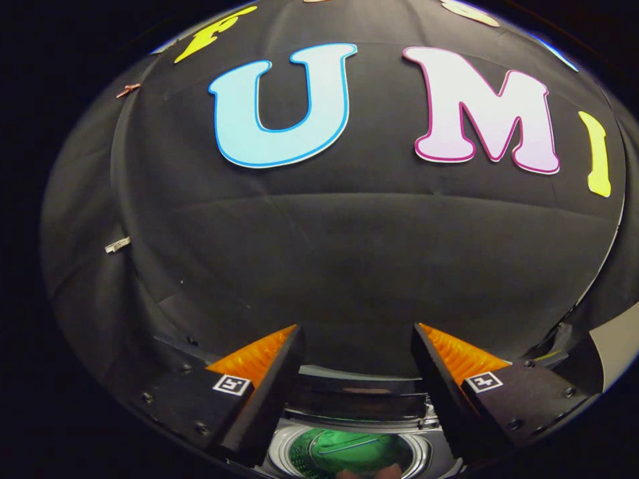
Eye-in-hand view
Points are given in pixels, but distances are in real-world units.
The straight-line distance between the point at (530, 168) and the point at (275, 309) is 75.1 centimeters.
In this image, the point at (275, 309) is behind the point at (437, 390) by roughly 52.0 centimeters.
The z-distance from the camera to the point at (333, 151) is 36.4 centimeters.
Out of the point at (530, 168) and the point at (331, 300), the one further from the camera is the point at (331, 300).
A straight line from the point at (333, 151) to the point at (437, 390) would be 40.0 centimeters long.
Relative to the camera, the point at (269, 282) is deeper than the point at (492, 111) by 30.8 centimeters.
